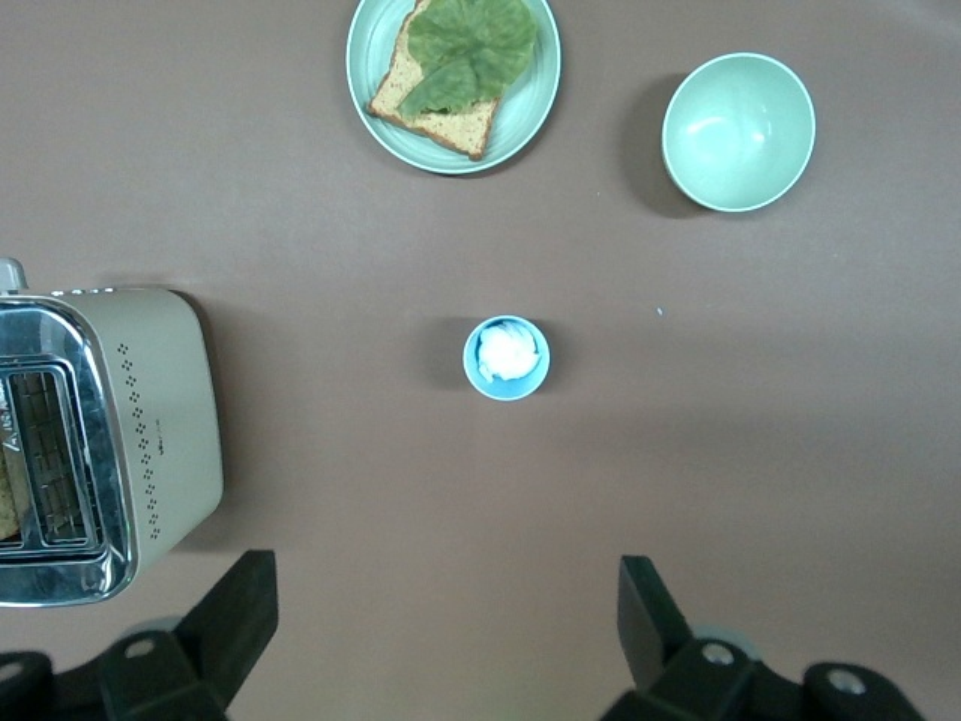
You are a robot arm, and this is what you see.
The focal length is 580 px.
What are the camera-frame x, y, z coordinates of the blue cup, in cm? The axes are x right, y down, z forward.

[2.3, -0.9, 57.9]

